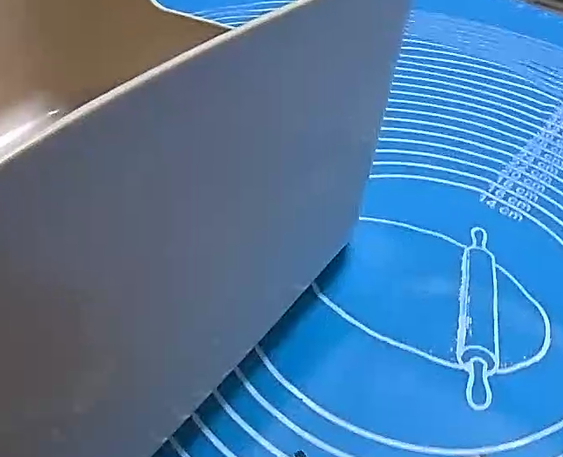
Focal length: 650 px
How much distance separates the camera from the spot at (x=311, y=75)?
Roughly 143 mm
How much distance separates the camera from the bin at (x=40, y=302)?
Roughly 99 mm
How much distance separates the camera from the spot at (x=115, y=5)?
Roughly 280 mm
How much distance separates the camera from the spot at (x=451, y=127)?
Roughly 322 mm
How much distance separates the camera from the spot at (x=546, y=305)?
Roughly 229 mm
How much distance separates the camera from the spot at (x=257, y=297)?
Roughly 180 mm
